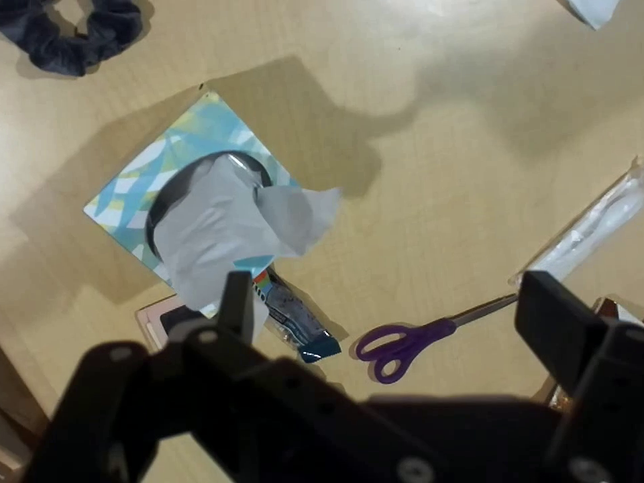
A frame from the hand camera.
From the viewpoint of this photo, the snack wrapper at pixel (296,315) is 0.49 metres away.
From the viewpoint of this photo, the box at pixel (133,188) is 0.30 metres away.
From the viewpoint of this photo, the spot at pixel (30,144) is 0.39 metres away.
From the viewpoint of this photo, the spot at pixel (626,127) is 0.53 metres away.
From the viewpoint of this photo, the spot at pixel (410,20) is 0.44 metres away.
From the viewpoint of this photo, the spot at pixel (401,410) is 0.10 metres away.
